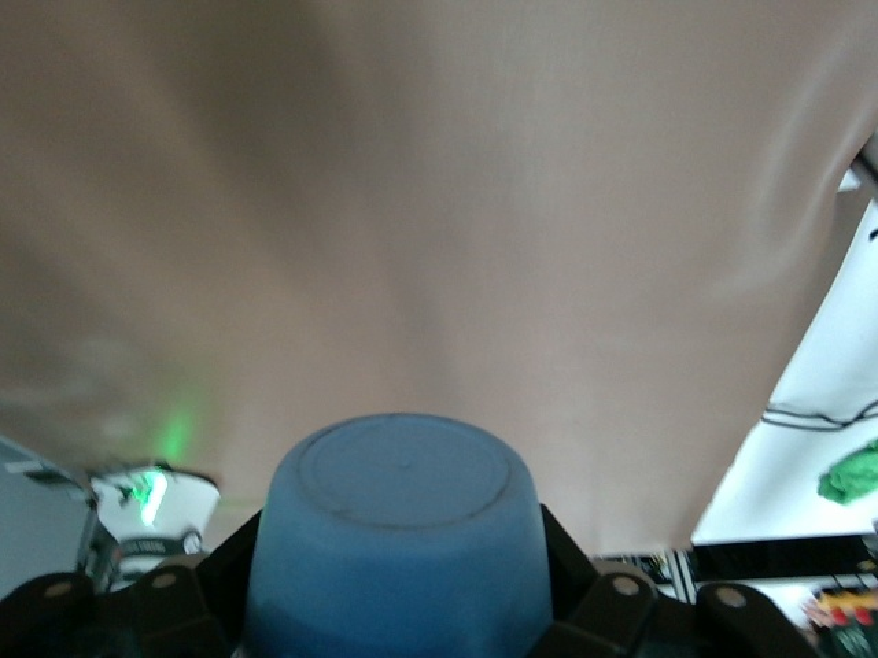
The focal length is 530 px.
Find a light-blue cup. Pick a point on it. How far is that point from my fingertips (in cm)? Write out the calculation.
Where the fingertips would meet: pixel (409, 535), depth ≈ 16.4 cm
Light-blue cup: pixel (401, 542), depth ≈ 11.2 cm
Ahead = object depth - fingertip depth = 11.2 - 16.4 = -5.2 cm
Right of the fingertips ≈ 0.1 cm
Down from the fingertips ≈ -1.9 cm
Total distance = √(ahead² + right² + down²) = √((-5.2)² + 0.1² + (-1.9)²) = 5.5 cm
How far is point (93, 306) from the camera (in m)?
0.579
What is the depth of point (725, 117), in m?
0.412
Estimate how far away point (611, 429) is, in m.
0.820
